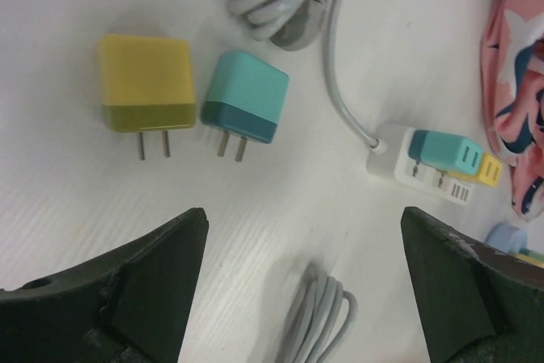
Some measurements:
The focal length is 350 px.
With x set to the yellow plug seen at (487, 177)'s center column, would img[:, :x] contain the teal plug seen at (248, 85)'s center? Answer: yes
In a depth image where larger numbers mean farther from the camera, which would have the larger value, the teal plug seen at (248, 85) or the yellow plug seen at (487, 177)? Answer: the yellow plug
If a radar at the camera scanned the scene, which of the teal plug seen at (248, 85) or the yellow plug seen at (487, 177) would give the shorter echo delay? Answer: the teal plug
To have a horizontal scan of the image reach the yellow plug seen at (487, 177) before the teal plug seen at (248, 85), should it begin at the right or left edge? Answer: right
